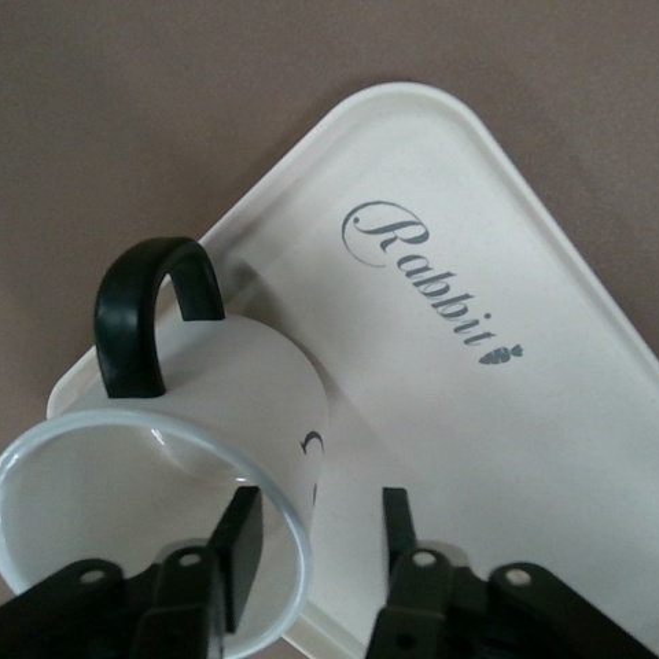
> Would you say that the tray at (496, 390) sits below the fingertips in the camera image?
No.
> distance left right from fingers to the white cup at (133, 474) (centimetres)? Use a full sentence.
I need to move sideways to line up with the white cup at (133, 474), and the move is 7.4 centimetres left.
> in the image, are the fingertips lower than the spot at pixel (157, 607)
No.
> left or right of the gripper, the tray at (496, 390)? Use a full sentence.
Measured against the claw, the tray at (496, 390) lies right.
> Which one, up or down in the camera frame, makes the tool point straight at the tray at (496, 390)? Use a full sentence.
As shown by the wrist cam, the gripper reaches the tray at (496, 390) in aim by moving up.
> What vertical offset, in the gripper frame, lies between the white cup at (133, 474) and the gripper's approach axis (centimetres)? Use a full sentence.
The up/down move of the end effector in its own frame that lines it up with the white cup at (133, 474) is 0.5 centimetres up.
